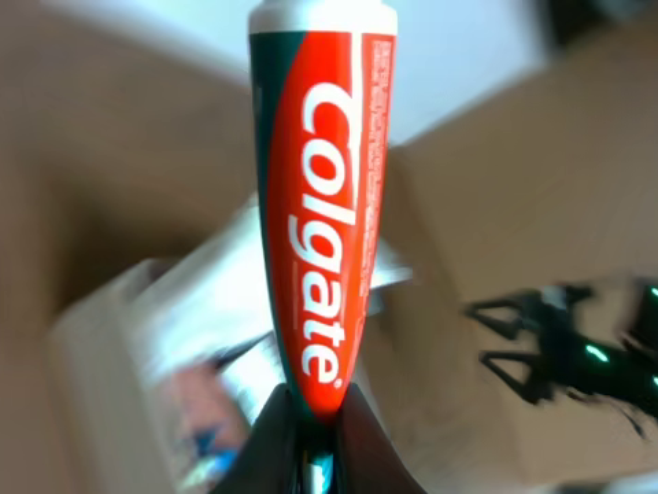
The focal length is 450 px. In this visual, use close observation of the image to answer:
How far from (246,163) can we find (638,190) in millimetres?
598

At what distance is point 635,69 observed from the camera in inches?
28.57

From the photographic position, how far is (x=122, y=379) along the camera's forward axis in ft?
0.80

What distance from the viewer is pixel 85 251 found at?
35.3cm

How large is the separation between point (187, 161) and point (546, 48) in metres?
0.67

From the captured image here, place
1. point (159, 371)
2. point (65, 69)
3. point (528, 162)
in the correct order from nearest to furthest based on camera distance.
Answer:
point (159, 371)
point (65, 69)
point (528, 162)

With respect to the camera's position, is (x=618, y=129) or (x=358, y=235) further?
(x=618, y=129)

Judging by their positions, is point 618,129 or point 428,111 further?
point 428,111

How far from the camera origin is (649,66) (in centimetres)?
71.7

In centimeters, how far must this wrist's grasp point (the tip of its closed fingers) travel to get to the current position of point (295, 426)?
1.8

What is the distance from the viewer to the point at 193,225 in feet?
1.53

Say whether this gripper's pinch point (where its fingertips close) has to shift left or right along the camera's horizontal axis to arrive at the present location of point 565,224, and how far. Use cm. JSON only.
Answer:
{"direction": "right", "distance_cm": 39.2}

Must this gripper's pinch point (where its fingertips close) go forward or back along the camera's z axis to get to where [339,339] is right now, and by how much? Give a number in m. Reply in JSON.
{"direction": "back", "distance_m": 0.024}

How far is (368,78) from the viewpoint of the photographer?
6.1 centimetres

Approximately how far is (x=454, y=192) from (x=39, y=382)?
0.73 m

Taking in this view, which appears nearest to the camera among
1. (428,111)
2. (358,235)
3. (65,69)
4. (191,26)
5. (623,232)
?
(358,235)

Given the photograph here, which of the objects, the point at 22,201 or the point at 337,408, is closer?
the point at 337,408

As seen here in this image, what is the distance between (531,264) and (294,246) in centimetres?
77.6

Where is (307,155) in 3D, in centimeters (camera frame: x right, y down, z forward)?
(-0.3, -1.3, 6.2)

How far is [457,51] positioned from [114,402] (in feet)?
2.37

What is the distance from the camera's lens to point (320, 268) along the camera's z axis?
6.7 centimetres

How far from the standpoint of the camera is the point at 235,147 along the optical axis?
1.978ft

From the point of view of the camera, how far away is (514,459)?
2.371 ft

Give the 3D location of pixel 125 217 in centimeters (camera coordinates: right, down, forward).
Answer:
(-18.8, -2.7, 40.1)

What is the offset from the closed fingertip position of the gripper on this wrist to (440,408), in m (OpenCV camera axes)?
(0.183, 0.224, 0.624)

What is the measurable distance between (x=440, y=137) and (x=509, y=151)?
132mm

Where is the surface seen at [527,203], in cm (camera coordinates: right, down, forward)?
(33.9, -7.4, 77.9)
